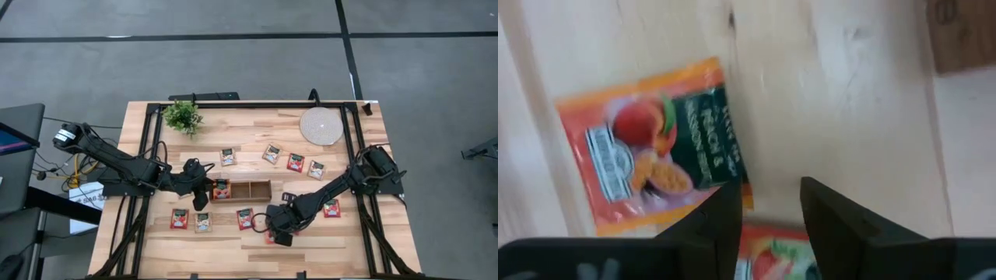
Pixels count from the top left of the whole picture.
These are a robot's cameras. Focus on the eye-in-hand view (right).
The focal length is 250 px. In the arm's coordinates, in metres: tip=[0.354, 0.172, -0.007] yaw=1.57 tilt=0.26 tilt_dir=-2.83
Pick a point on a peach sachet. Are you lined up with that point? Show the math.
Peach sachet: pixel (658, 149)
Spot straight below the gripper: (772, 182)
Offset right in the picture ≈ -0.050 m
Offset up in the picture ≈ 0.015 m
Picture right, in the arm's axes = (cos(yaw), sin(yaw)) = (cos(1.57), sin(1.57)) = (0.001, 1.000)
Picture up, in the arm's axes = (-sin(yaw), cos(yaw)) = (-1.000, 0.001)
Move = offset right · picture right + offset up · picture up = -0.050 · (0.001, 1.000) + 0.015 · (-1.000, 0.001) = (-0.015, -0.050) m
Goal = tip + move = (0.354, 0.172) + (-0.015, -0.050) = (0.339, 0.122) m
Distance to move = √((-0.015)² + (-0.050)²) = 0.052 m
Lined up (within 0.02 m)? 0.052 ≥ 0.02, so no
